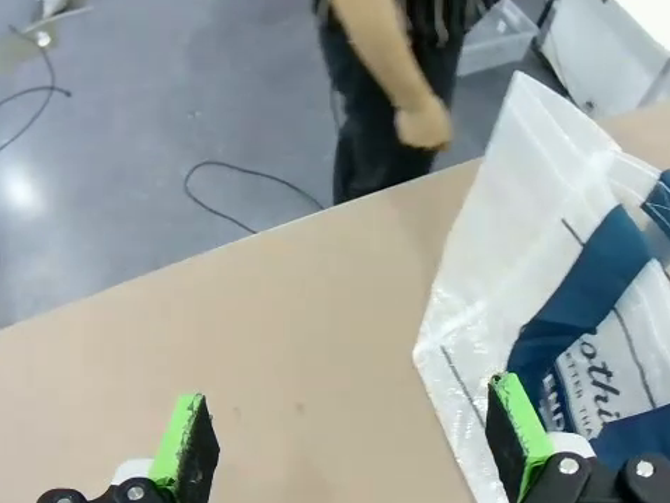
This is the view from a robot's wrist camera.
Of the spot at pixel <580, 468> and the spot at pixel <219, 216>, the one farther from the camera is the spot at pixel <219, 216>.
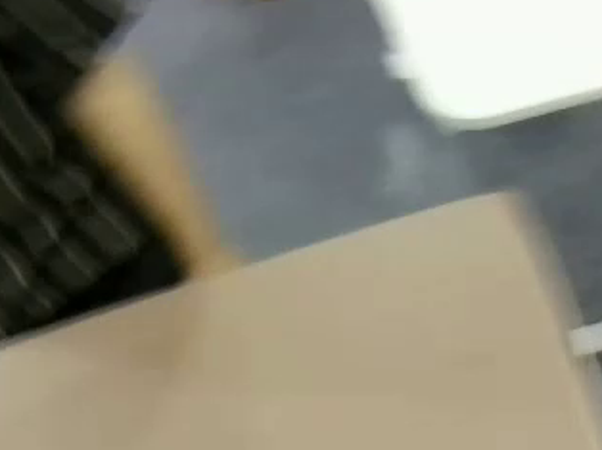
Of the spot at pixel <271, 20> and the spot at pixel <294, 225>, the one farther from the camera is the spot at pixel <271, 20>.
